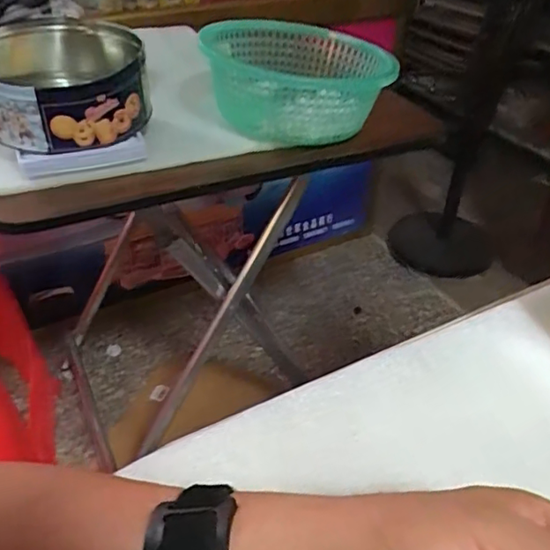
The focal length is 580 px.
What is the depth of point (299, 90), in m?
0.682
